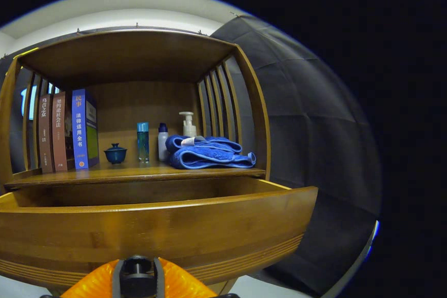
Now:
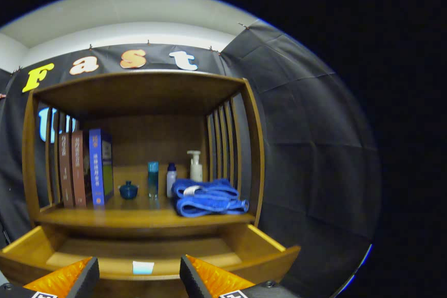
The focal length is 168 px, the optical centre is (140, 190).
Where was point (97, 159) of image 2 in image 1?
[81, 119]
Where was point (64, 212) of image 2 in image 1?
[42, 176]
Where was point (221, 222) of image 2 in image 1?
[227, 174]
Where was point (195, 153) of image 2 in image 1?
[188, 114]
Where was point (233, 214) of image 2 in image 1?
[239, 168]
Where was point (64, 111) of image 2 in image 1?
[47, 77]
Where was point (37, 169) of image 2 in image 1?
[19, 148]
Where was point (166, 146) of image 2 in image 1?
[155, 111]
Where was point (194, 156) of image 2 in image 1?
[186, 117]
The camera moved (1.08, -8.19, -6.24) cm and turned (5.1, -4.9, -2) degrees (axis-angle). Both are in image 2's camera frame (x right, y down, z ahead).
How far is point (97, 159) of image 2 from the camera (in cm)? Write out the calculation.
Match in image 1: (81, 119)
Lens distortion: too large to triangulate
Estimated depth ≈ 49.0 cm
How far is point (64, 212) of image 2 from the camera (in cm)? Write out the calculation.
Match in image 1: (42, 176)
Lens distortion: too large to triangulate
Estimated depth ≈ 42.3 cm
